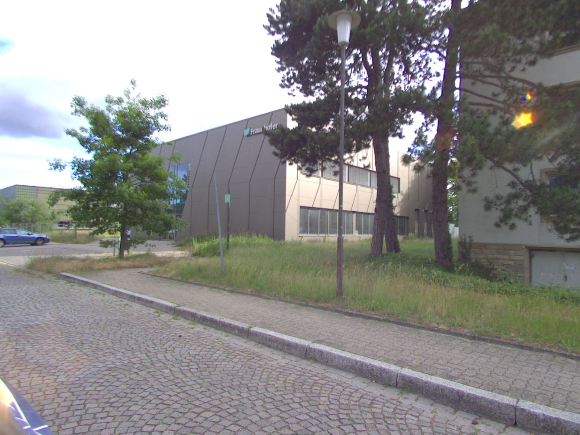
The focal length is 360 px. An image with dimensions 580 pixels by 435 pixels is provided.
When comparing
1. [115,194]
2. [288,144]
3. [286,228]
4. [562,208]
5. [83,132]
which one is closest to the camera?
[562,208]

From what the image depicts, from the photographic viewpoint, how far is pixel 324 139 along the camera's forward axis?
10.9m

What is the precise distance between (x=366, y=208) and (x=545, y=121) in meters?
24.0

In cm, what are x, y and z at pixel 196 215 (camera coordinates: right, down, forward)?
(-861, -18, 3344)

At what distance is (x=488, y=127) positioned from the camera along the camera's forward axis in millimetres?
8407

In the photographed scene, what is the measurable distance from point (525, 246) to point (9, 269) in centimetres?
2148

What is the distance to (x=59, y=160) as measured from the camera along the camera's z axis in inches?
538

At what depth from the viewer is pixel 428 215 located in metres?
44.9

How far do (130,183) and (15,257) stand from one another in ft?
41.8

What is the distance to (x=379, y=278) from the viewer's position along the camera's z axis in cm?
932

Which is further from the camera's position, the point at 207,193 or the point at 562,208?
the point at 207,193

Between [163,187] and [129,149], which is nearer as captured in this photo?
[163,187]

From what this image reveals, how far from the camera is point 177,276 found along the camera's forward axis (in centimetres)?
1035

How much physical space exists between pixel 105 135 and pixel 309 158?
8.46 metres

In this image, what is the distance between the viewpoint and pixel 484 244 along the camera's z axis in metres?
16.8

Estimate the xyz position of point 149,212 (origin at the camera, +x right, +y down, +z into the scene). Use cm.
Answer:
(-540, -19, 1400)

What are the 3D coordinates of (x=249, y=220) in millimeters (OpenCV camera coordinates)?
(-3132, 220, 28290)

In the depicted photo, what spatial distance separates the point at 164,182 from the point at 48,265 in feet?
16.0

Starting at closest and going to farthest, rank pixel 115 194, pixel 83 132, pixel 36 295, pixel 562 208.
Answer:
pixel 36 295, pixel 562 208, pixel 115 194, pixel 83 132

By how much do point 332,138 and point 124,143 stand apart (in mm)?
9095

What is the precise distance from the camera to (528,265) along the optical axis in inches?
616

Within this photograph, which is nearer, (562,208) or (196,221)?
(562,208)

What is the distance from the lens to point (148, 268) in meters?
13.4
